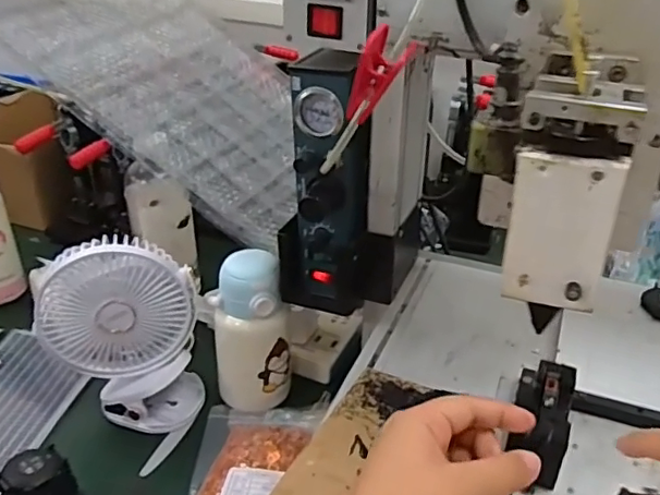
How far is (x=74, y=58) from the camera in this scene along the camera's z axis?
72.5 cm

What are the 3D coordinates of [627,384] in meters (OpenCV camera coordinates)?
(0.249, 0.114, 0.498)

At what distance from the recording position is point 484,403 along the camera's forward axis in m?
0.343

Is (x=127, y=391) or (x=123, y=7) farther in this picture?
(x=123, y=7)

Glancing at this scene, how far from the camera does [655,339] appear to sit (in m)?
0.543

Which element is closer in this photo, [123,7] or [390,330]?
[390,330]

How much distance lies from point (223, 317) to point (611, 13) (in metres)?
0.457

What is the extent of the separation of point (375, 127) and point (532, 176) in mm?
242

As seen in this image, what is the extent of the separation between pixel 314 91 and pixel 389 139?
0.078 metres

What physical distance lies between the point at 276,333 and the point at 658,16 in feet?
1.482

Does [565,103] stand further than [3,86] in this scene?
No

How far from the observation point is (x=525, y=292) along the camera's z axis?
0.359 metres

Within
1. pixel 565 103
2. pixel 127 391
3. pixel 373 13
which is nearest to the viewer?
pixel 565 103

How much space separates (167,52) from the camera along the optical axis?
2.746 ft

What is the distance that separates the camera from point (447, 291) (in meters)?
0.644

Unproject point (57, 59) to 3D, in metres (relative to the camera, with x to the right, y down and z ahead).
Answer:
(-0.308, -0.212, 0.709)

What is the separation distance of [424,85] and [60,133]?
59.2 centimetres

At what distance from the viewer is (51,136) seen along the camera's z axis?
35.90 inches

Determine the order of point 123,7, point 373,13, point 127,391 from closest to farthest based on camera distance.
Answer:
point 373,13, point 127,391, point 123,7

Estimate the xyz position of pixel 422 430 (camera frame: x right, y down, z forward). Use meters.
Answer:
(0.048, 0.096, 0.317)

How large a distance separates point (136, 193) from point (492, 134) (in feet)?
1.853

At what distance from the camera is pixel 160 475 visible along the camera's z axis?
0.621 metres

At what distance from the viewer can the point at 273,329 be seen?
651 millimetres
